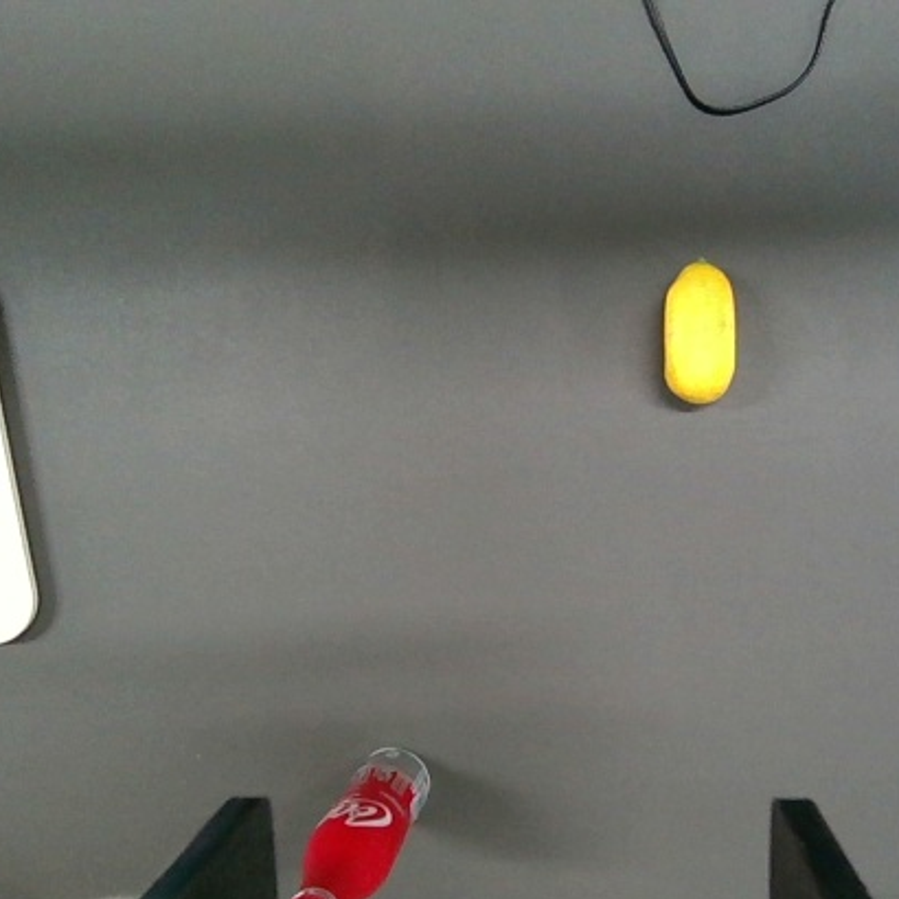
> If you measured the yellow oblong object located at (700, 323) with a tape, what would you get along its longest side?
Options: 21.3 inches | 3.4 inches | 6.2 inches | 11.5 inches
3.4 inches
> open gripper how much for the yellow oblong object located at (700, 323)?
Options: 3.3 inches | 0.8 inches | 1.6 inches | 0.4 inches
1.6 inches
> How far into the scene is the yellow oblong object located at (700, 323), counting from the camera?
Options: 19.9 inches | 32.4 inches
19.9 inches
